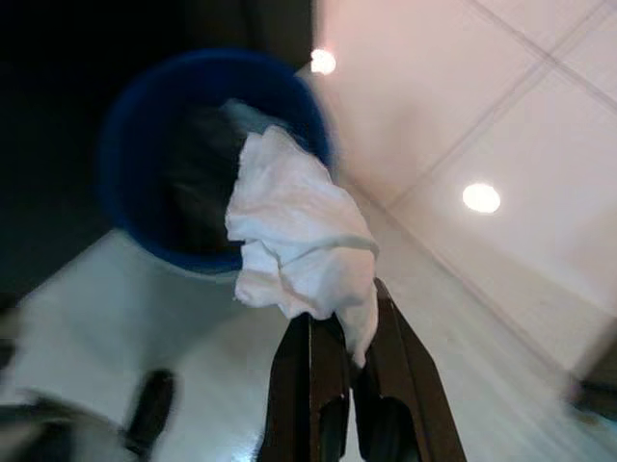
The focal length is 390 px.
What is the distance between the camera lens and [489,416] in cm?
63.3

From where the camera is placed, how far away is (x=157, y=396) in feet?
2.114

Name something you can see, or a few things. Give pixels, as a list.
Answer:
- crumpled white tissue (298,242)

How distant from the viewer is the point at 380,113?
83.2 centimetres

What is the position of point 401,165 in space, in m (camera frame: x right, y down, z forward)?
(0.191, -0.126, 0.798)

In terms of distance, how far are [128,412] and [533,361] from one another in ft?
2.289

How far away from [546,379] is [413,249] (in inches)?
12.18

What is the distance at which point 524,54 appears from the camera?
0.900 metres

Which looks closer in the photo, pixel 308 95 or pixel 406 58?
pixel 308 95

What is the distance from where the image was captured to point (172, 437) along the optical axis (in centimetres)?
63.0

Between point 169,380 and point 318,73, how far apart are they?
2.248 ft

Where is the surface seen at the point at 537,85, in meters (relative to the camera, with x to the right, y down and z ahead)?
(0.518, -0.320, 0.874)

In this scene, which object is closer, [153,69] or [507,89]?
[153,69]

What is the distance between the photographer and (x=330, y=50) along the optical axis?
0.877 meters

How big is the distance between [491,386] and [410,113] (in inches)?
21.78

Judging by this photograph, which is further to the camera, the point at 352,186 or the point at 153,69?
the point at 352,186

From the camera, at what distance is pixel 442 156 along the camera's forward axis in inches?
31.82

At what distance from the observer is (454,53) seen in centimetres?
88.8
